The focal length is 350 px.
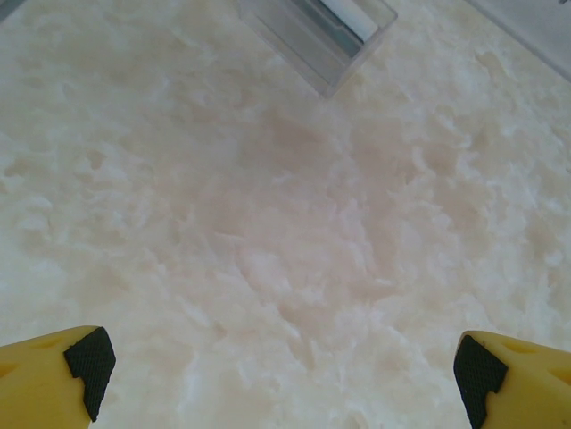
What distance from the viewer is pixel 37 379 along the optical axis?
0.223 feet

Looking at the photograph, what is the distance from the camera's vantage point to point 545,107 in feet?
1.278

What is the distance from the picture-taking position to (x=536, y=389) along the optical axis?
0.065 m

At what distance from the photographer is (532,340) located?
318 mm

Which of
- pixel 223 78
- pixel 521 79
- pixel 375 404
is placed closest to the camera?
pixel 375 404

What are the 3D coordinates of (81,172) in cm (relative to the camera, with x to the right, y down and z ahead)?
(-13.7, -3.1, 24.1)

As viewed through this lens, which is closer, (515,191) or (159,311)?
(159,311)

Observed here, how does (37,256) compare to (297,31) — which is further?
(297,31)

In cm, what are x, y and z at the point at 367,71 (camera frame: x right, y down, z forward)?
(8.2, -13.7, 32.9)

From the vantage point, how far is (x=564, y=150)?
384 mm

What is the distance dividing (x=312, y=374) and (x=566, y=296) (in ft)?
0.894

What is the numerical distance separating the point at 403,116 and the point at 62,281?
1.017 ft

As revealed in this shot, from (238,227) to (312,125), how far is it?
0.363 ft

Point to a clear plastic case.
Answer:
(322, 36)

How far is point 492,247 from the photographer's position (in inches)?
12.87

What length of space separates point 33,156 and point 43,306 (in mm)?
99

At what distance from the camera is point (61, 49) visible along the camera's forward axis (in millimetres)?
255

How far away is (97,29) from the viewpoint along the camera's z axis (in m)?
0.266
